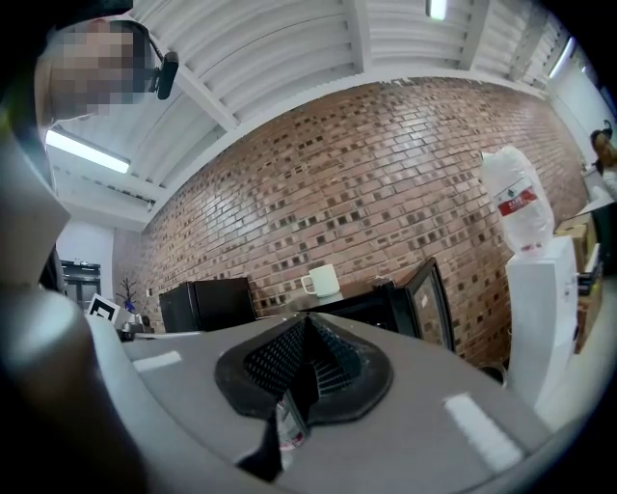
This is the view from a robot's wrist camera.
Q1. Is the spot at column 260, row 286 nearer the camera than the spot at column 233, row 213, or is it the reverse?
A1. the spot at column 260, row 286

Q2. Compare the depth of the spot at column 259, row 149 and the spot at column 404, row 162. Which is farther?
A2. the spot at column 259, row 149

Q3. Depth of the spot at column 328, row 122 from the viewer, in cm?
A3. 86.3 centimeters

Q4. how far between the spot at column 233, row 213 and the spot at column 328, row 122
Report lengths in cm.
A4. 94.7 centimeters

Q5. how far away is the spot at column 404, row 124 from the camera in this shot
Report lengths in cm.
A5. 70.6 centimeters

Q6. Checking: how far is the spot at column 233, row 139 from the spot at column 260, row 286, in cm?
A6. 134.8 centimeters

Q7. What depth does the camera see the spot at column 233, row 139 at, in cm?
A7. 113.1 centimeters

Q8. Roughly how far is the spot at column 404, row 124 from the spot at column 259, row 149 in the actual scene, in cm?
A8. 106.1 centimeters

